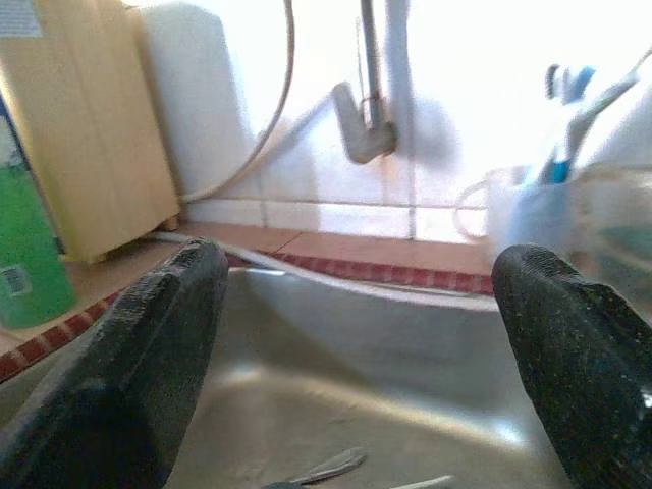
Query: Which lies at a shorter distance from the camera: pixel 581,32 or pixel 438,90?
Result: Pixel 581,32, it seems.
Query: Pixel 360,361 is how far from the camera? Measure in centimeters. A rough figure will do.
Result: About 41 centimeters.
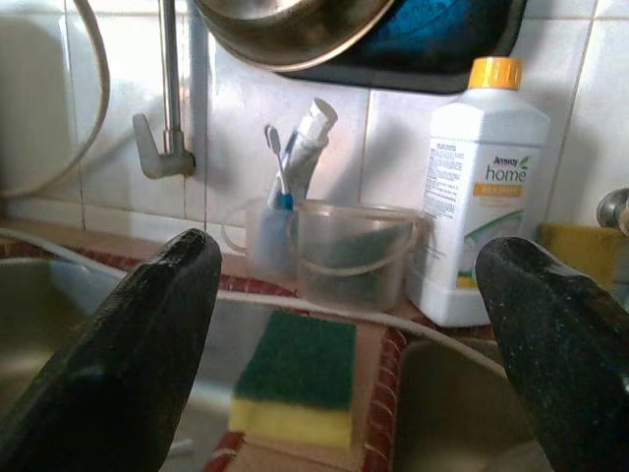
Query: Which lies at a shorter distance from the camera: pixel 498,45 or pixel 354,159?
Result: Pixel 498,45, it seems.
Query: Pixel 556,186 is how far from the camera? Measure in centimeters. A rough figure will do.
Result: About 39 centimeters.
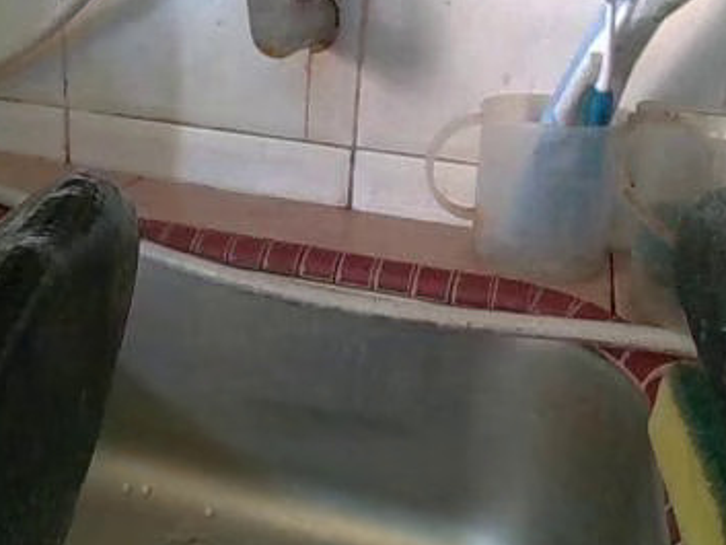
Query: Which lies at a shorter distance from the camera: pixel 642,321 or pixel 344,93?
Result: Pixel 642,321, it seems.
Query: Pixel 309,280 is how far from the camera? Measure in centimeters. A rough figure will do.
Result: About 41 centimeters.
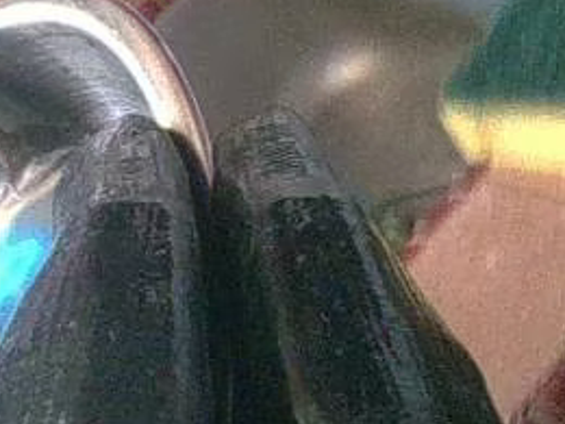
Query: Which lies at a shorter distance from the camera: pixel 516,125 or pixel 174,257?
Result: Pixel 174,257, it seems.
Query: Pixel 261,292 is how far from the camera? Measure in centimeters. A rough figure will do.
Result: About 7 centimeters.
